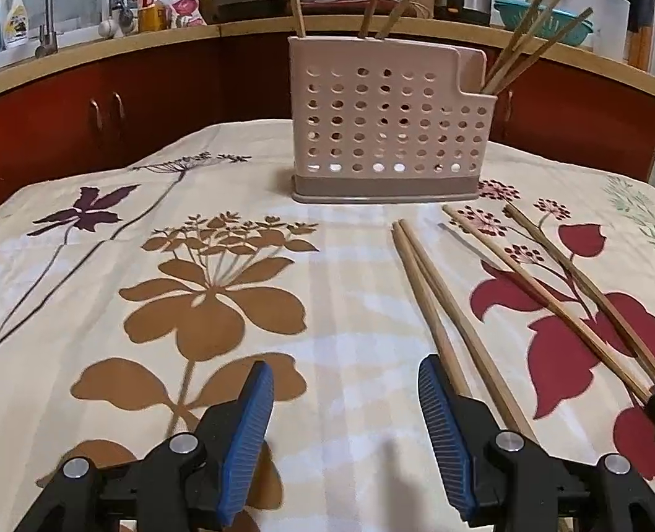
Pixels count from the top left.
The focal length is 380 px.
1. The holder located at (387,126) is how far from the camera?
roughly 30.0 cm
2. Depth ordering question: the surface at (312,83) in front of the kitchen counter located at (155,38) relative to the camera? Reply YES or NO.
YES
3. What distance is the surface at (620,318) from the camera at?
roughly 20.2 cm
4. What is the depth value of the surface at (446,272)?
roughly 25.4 cm
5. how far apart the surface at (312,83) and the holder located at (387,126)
roughly 7.2 cm
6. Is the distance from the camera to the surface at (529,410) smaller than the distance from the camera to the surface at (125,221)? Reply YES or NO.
YES
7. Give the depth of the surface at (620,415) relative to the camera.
roughly 14.9 cm
